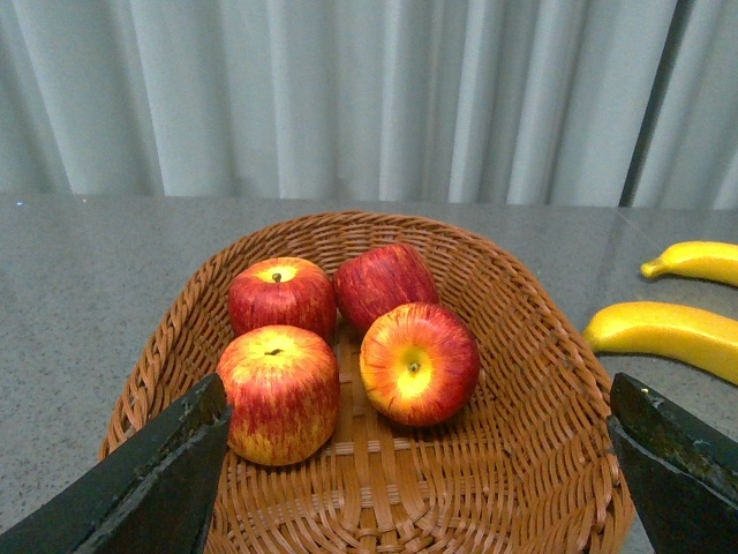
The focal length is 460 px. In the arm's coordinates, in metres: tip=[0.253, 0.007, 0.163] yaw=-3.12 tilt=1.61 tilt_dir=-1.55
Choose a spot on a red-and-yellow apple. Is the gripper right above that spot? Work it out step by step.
Red-and-yellow apple: pixel (385, 277)
Going straight down, the gripper lands: below the picture
Offset right in the picture ~ 0.004 m
Offset up in the picture ~ 0.187 m
Picture right, in the arm's axes = (cos(yaw), sin(yaw)) = (cos(-3.12), sin(-3.12)) = (-1.000, -0.022)
Picture up, in the arm's axes = (-sin(yaw), cos(yaw)) = (0.022, -1.000)
Move = offset right * picture right + offset up * picture up = 0.004 * (-1.000, -0.022) + 0.187 * (0.022, -1.000) = (0.000, -0.187) m
New position = tip + move = (0.253, 0.007) + (0.000, -0.187) = (0.253, -0.180) m
Length of the move = sqrt(0.000**2 + (-0.187)**2) = 0.187 m
Lined up (within 0.02 m)? 0.187 >= 0.02, so no
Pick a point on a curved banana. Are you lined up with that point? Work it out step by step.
Curved banana: pixel (698, 337)
Going straight down, the gripper lands: below the picture
Offset right in the picture ~ 0.233 m
Offset up in the picture ~ 0.195 m
Picture right, in the arm's axes = (cos(yaw), sin(yaw)) = (cos(-3.12), sin(-3.12)) = (-1.000, -0.022)
Picture up, in the arm's axes = (-sin(yaw), cos(yaw)) = (0.022, -1.000)
Move = offset right * picture right + offset up * picture up = 0.233 * (-1.000, -0.022) + 0.195 * (0.022, -1.000) = (-0.229, -0.200) m
New position = tip + move = (0.253, 0.007) + (-0.229, -0.200) = (0.024, -0.193) m
Length of the move = sqrt((-0.229)**2 + (-0.200)**2) = 0.304 m
Lined up (within 0.02 m)? 0.304 >= 0.02, so no
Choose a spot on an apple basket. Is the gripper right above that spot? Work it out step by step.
Apple basket: pixel (519, 473)
Going straight down, the gripper lands: below the picture
Offset right in the picture ~ 0.075 m
Offset up in the picture ~ 0.089 m
Picture right, in the arm's axes = (cos(yaw), sin(yaw)) = (cos(-3.12), sin(-3.12)) = (-1.000, -0.022)
Picture up, in the arm's axes = (-sin(yaw), cos(yaw)) = (0.022, -1.000)
Move = offset right * picture right + offset up * picture up = 0.075 * (-1.000, -0.022) + 0.089 * (0.022, -1.000) = (-0.073, -0.091) m
New position = tip + move = (0.253, 0.007) + (-0.073, -0.091) = (0.180, -0.084) m
Length of the move = sqrt((-0.073)**2 + (-0.091)**2) = 0.117 m
Lined up (within 0.02 m)? 0.117 >= 0.02, so no
